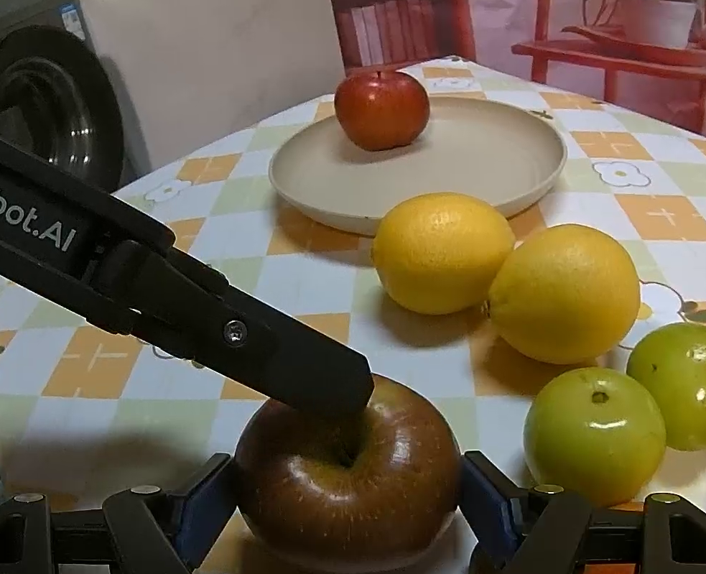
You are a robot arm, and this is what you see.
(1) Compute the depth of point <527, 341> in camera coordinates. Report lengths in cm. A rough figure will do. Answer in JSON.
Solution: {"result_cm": 20}
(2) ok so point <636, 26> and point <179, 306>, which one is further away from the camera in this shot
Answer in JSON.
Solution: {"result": "point <636, 26>"}
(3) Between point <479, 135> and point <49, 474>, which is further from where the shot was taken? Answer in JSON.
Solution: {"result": "point <479, 135>"}
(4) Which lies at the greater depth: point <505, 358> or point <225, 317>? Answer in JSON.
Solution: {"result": "point <505, 358>"}
